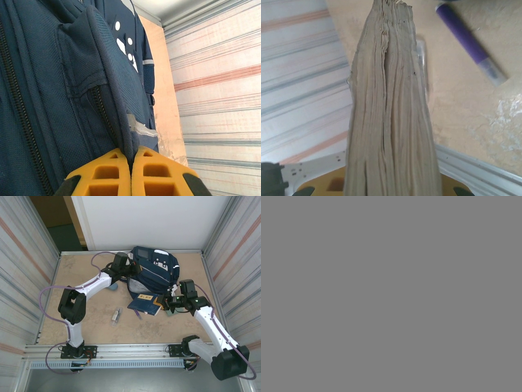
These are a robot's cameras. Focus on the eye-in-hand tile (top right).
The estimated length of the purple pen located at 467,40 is 5.1 inches.
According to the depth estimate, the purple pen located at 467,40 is 9.1 inches from the camera.
